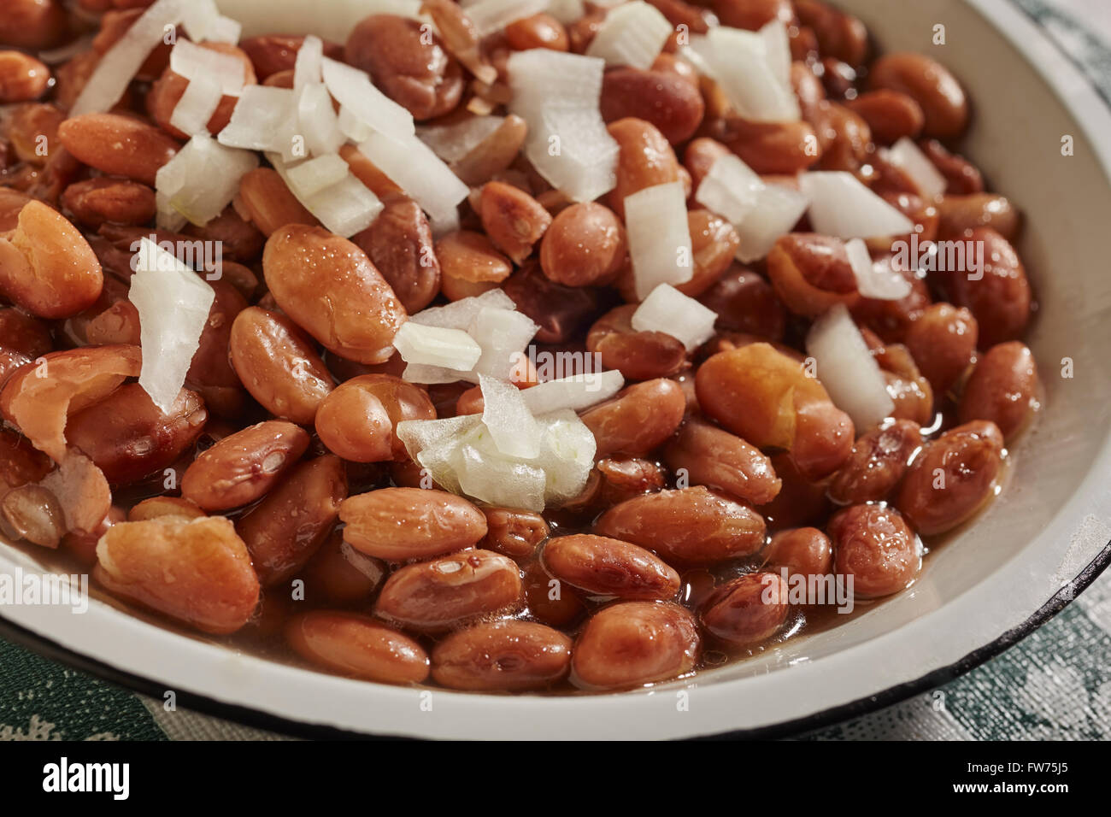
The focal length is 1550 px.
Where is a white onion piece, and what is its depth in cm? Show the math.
Position in the image: (167, 320)
Edge pixels: (166, 251), (167, 411)
Size in pixels = √((167 - 166)² + (411 - 251)²) = 160 px
Actual size ≈ 1.6 cm
Distance = focal length · actual size / size in pixels = 1550 · 1.6 / 160 = 15.5 cm
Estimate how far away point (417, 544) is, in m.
0.144
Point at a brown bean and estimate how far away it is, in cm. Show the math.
Position in the image: (684, 525)
Edge pixels: (598, 518), (762, 531)
Size in pixels = √((762 - 598)² + (531 - 518)²) = 165 px
Actual size ≈ 1.6 cm
Distance = focal length · actual size / size in pixels = 1550 · 1.6 / 165 = 15.0 cm
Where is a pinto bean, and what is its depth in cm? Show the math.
Position in the image: (243, 465)
Edge pixels: (185, 497), (306, 432)
Size in pixels = √((306 - 185)² + (497 - 432)²) = 137 px
Actual size ≈ 1.3 cm
Distance = focal length · actual size / size in pixels = 1550 · 1.3 / 137 = 14.7 cm
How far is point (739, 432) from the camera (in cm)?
16.2
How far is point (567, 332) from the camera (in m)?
0.167
